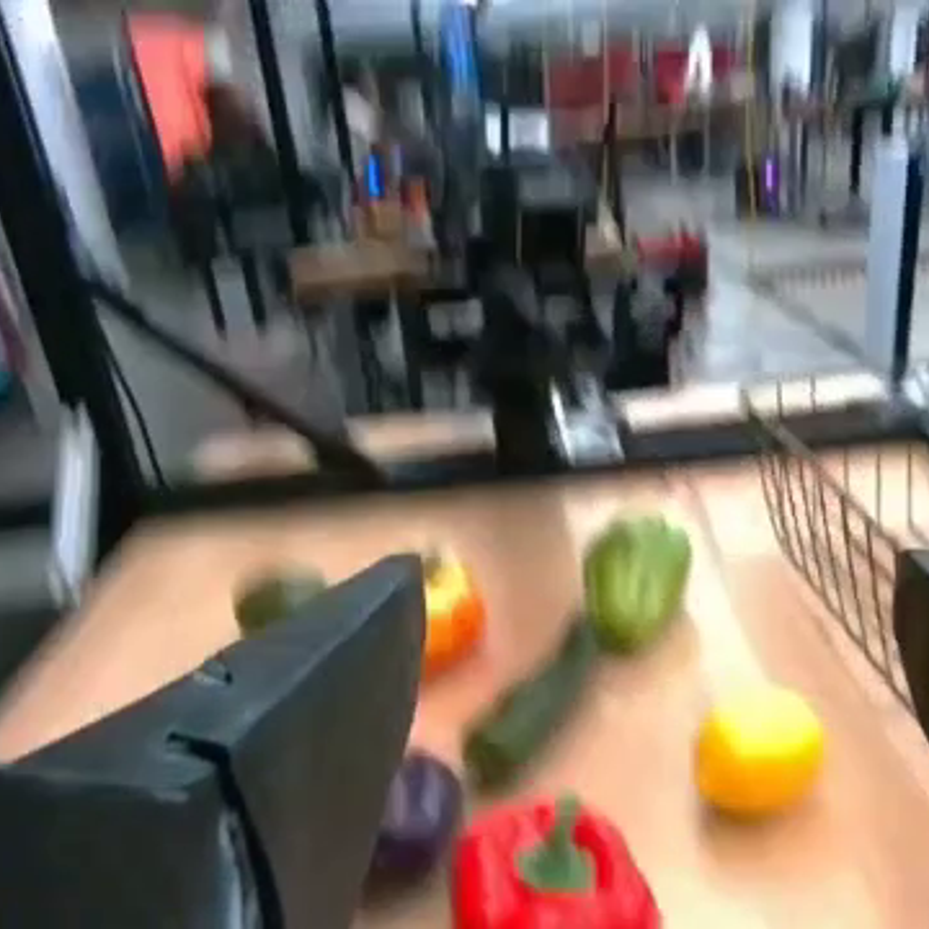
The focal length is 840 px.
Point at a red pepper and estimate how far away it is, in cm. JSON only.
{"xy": [543, 873], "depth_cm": 29.4}
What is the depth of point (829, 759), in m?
0.431
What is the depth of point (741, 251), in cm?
479.0
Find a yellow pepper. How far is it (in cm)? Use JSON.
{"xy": [762, 726], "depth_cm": 39.6}
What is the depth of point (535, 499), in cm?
73.7
